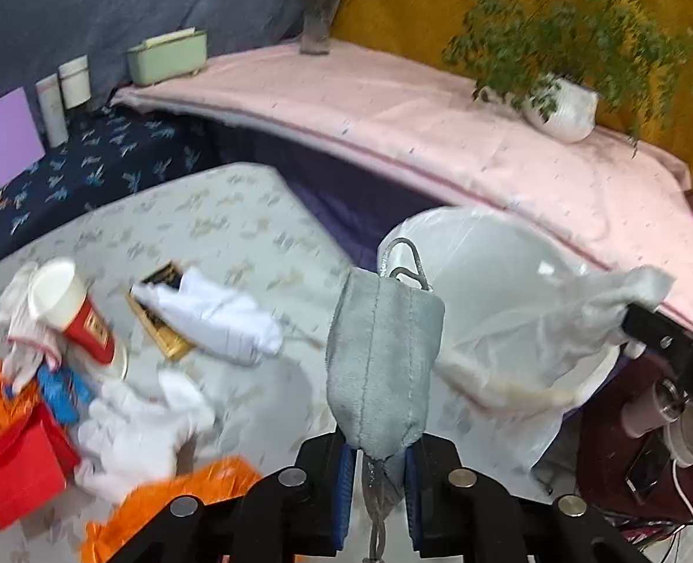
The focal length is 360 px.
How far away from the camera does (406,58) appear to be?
99.7 centimetres

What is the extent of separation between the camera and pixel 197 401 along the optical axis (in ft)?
0.72

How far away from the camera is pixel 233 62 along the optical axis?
0.83 meters

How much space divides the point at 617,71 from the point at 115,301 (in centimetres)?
80.9

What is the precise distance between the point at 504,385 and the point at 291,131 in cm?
44.8

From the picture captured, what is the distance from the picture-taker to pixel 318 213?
78.6 centimetres

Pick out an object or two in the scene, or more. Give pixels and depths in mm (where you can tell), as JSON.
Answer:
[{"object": "floral table", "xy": [236, 228], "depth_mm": 363}, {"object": "red box", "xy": [20, 468]}, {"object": "red-and-white paper cup", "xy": [79, 316], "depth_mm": 195}, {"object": "dark bench", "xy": [84, 170], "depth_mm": 537}, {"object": "orange plastic bag", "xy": [166, 497]}, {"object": "grey drawstring pouch", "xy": [385, 363], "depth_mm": 106}]

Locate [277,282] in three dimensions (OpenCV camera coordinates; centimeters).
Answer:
(-6.1, 0.0, 31.4)

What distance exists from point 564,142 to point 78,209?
3.164 ft

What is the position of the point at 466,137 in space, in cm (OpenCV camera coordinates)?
(18.9, -23.7, 52.8)

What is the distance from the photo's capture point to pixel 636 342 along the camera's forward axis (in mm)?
139

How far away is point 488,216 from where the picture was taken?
0.40 metres

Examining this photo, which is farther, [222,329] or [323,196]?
[323,196]

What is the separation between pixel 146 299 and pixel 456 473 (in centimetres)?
23.6

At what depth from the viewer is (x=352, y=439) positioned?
0.308 ft

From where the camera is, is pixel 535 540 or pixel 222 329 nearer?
pixel 535 540

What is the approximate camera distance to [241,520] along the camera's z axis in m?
0.06

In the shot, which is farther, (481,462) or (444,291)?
(444,291)
